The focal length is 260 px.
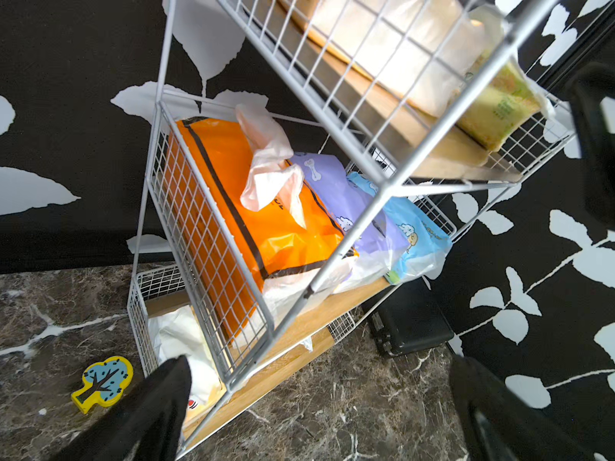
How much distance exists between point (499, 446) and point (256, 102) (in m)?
0.38

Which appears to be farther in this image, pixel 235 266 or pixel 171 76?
pixel 171 76

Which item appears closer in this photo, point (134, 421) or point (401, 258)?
point (134, 421)

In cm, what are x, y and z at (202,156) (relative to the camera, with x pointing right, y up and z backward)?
(-7.2, 4.8, -18.4)

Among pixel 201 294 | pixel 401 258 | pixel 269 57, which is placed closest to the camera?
pixel 269 57

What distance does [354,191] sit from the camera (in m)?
0.26

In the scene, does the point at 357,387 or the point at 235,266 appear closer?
the point at 235,266

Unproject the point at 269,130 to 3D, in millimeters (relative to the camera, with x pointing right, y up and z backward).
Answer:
(-27, 68, -187)

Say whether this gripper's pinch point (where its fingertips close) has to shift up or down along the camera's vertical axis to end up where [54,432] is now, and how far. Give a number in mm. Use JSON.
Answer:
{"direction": "down", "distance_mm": 152}

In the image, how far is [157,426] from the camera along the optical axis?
86mm

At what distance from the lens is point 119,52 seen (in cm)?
26.4

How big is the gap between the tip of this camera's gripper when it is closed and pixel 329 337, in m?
0.45

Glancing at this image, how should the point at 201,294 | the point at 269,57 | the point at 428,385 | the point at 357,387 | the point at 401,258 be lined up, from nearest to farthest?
the point at 269,57
the point at 201,294
the point at 401,258
the point at 357,387
the point at 428,385

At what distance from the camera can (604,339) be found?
507 mm

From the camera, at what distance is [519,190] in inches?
24.39

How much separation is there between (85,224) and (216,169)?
13.20 inches

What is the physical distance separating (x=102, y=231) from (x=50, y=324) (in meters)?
0.13

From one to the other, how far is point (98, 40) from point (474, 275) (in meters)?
0.86

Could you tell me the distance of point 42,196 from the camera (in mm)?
342

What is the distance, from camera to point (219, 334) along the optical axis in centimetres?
18.4

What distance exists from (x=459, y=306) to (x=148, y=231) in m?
0.80

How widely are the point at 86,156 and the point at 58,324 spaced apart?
20.3 cm

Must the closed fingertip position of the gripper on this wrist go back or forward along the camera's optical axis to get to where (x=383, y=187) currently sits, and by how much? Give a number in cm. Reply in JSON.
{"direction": "back", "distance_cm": 1.9}

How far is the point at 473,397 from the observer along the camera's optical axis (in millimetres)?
80

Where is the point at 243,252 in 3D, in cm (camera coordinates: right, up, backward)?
(-3.7, -1.2, -15.4)

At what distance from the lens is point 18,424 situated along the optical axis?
29.1cm

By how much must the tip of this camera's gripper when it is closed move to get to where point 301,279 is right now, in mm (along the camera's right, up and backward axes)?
(-10, 20, -67)
